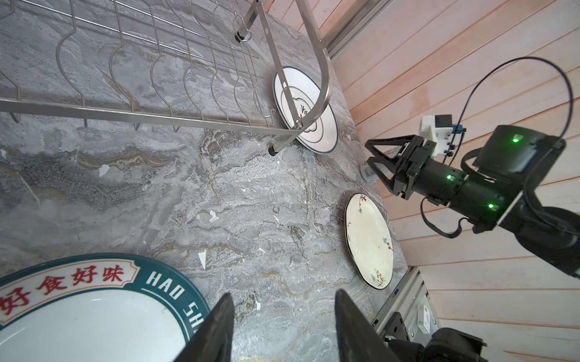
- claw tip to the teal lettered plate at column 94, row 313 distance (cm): 18.2
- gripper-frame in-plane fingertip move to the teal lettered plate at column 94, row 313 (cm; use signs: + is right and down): -15.8, 7.7
